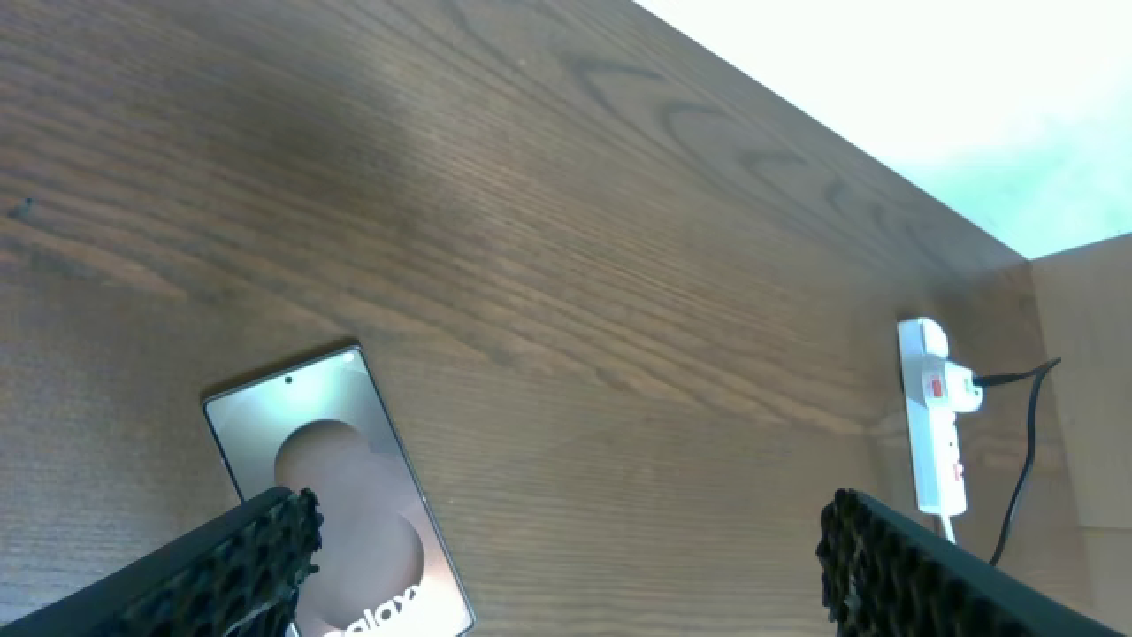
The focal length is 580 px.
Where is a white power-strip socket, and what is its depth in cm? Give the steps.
Position in the image: (941, 391)
Edge pixels: (935, 320), (957, 513)
Span in pixels = √((957 - 935)² + (513 - 320)²) = 194 px
Physical span ≈ 20.3 cm
Depth = focal length · physical span / span in pixels = 580 · 20.3 / 194 = 60.7 cm
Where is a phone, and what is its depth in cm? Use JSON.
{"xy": [301, 423], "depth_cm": 27.8}
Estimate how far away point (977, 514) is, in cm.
65.6
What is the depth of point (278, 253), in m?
0.30
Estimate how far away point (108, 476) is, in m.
0.24
